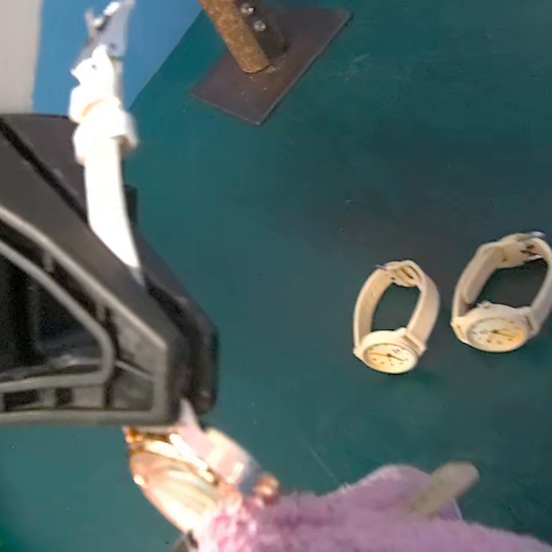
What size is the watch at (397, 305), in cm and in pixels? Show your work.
Real span ≈ 7.2 cm
Opposite edges: (376, 370), (412, 261)
Span in pixels = √((412 - 376)² + (370 - 261)²) = 115 px
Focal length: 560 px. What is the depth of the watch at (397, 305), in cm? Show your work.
Depth = focal length × real span / span in pixels = 560 × 7.2 / 115 = 35.1 cm
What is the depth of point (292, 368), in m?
0.394
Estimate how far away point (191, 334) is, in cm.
9.6
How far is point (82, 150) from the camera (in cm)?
10.6
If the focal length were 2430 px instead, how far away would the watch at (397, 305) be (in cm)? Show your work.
Depth = focal length × real span / span in pixels = 2430 × 7.2 / 115 = 152.1 cm
